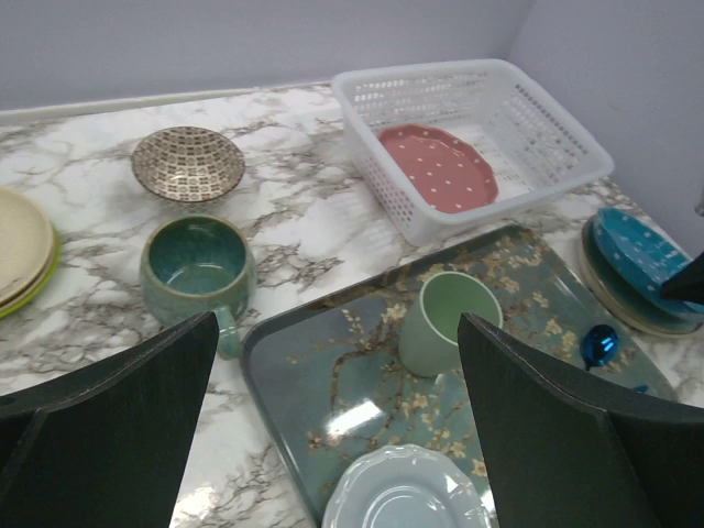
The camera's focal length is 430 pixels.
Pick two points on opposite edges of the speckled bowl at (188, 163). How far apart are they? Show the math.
Actual span ≈ 11.8 cm
Edge pixels: (131, 165), (244, 165)
Apparent span = 244 − 131 = 113 px
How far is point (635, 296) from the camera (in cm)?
54.4
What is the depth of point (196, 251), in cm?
43.5
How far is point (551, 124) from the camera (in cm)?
67.4
